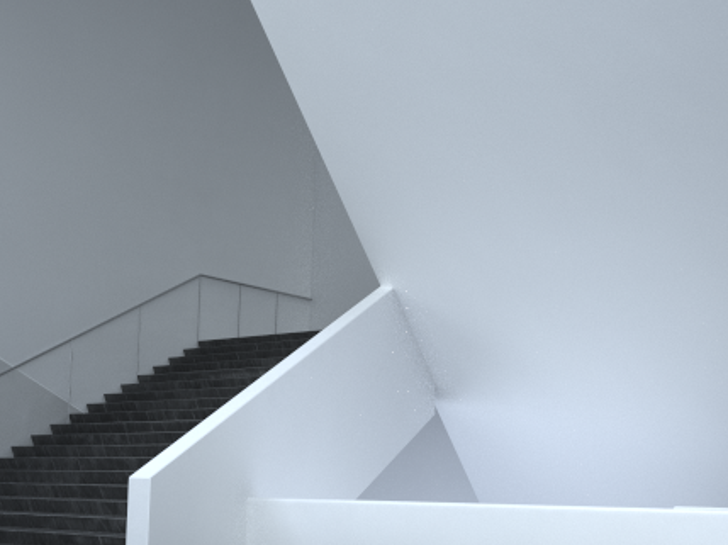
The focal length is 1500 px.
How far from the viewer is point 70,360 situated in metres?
22.3

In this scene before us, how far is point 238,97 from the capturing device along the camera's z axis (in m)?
26.3

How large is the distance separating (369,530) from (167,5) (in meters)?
13.3

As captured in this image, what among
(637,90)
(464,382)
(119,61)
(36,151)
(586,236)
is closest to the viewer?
(637,90)

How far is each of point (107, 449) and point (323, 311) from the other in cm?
874

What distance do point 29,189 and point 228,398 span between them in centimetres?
444

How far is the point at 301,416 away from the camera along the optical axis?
16240mm

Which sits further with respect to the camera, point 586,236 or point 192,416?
point 192,416

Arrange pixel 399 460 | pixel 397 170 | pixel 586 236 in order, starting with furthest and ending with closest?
pixel 399 460 → pixel 397 170 → pixel 586 236

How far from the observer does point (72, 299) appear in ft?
73.7

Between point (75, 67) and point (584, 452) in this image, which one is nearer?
point (584, 452)

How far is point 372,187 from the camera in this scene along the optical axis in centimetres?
1724

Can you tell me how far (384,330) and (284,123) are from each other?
32.0 ft

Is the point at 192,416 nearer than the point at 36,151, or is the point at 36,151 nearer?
the point at 192,416

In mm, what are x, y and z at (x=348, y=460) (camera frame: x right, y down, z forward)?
(-172, 2181, 17394)

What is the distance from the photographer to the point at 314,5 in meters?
15.2

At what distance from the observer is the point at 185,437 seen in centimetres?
1426

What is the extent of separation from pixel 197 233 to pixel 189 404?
501 cm

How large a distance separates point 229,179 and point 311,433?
1025 cm

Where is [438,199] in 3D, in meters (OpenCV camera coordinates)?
(0.82, -0.79, 16.44)

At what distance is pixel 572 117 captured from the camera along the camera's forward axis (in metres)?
13.7

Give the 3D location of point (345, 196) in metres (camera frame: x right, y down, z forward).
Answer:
(-0.21, -0.90, 17.85)

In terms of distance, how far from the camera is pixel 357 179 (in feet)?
56.8
